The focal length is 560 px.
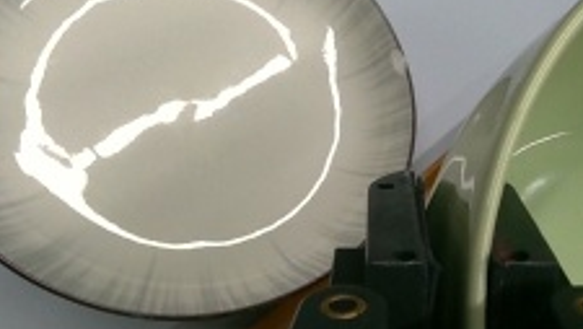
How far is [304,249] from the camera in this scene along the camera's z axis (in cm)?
26.9

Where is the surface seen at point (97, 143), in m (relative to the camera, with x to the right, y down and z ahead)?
(-0.087, -0.009, 0.275)

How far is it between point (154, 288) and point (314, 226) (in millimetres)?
78

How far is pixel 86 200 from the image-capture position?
0.863 ft

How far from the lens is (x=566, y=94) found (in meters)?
0.16

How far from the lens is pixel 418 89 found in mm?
326

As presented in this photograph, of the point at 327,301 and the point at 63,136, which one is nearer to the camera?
the point at 327,301

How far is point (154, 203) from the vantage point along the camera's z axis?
10.68 inches

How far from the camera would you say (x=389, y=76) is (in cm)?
29.9

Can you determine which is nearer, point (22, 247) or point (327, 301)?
point (327, 301)

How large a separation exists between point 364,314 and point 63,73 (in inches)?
9.62

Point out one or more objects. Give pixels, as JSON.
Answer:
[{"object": "grey-white plate", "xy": [156, 97]}]

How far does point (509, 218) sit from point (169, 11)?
254 mm

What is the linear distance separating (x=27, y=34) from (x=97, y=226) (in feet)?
0.31

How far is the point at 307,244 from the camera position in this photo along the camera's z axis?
0.888 feet

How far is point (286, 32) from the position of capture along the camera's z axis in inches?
12.46

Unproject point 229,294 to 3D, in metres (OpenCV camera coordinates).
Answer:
(-0.026, 0.057, 0.252)
